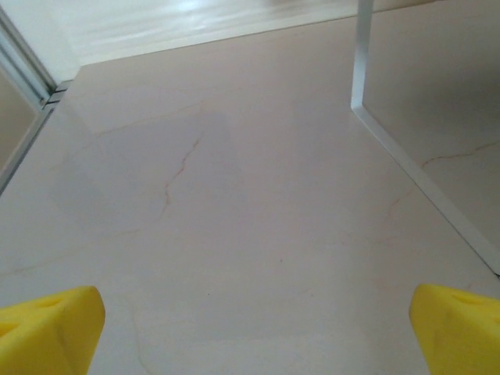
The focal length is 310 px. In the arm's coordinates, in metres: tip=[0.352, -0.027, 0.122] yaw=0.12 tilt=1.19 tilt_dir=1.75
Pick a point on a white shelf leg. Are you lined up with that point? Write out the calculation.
White shelf leg: at (360, 55)
Spot straight below the gripper: below the picture
Offset right in the picture ≈ 0.089 m
Offset up in the picture ≈ 0.227 m
Picture right, in the arm's axes = (cos(yaw), sin(yaw)) = (cos(0.12), sin(0.12)) = (0.993, 0.120)
Picture up, in the arm's axes = (-sin(yaw), cos(yaw)) = (-0.120, 0.993)
Move = offset right * picture right + offset up * picture up = 0.089 * (0.993, 0.120) + 0.227 * (-0.120, 0.993) = (0.061, 0.236) m
Target = tip + move = (0.352, -0.027) + (0.061, 0.236) = (0.413, 0.209) m
Distance to move = sqrt(0.061^2 + 0.236^2) = 0.244 m
Lined up (within 0.02 m)? 0.244 >= 0.02, so no
